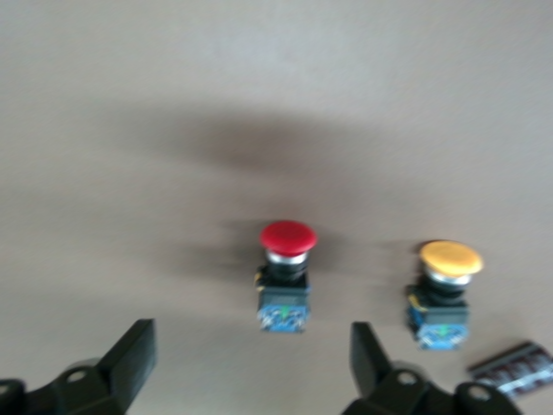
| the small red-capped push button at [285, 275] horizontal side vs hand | right |
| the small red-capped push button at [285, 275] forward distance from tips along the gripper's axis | 3 inches |
